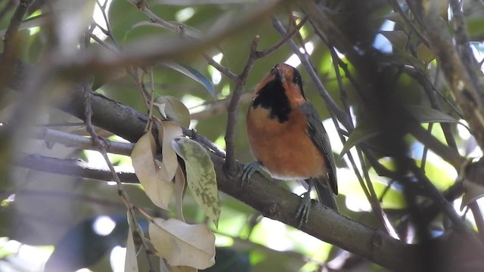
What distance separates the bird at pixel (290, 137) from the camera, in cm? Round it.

77 cm.

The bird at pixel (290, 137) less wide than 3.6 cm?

No.

